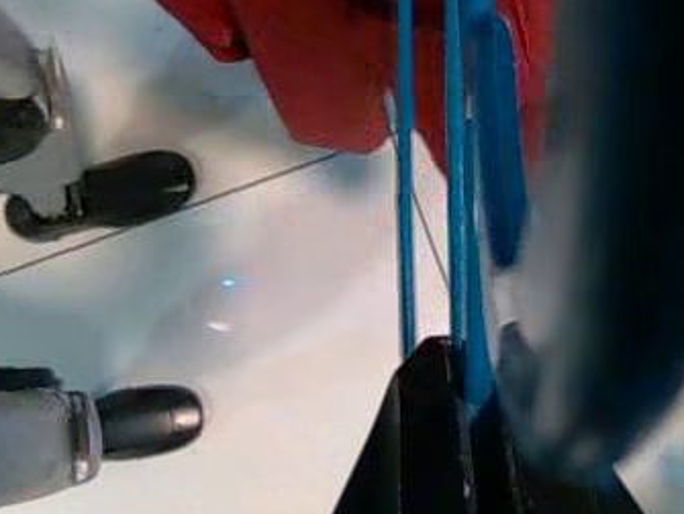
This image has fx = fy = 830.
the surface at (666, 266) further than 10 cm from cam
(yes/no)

no

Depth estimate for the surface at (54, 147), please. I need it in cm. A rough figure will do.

56 cm

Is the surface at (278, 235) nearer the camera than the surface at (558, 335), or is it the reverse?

the surface at (558, 335)

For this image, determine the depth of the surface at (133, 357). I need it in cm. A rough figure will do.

80 cm

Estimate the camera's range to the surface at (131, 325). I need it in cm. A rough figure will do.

80 cm

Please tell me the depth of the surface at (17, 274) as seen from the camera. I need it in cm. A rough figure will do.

80 cm

